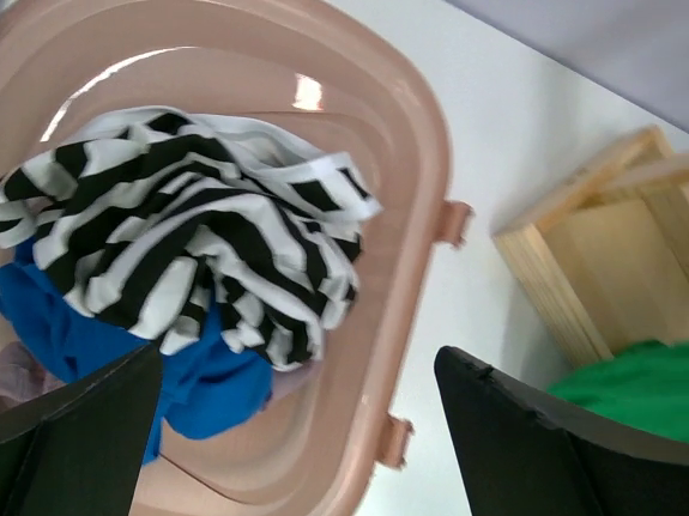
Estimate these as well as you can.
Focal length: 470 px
Estimate the left/right move needed to align the gripper with the black-and-white striped cloth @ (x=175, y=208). Give it in centimeters. No need to be exact.
left 7 centimetres

Along the direction of approach, how far does the black-and-white striped cloth lie ahead of the tips? Give it in centimeters. No need to be exact.
13 centimetres

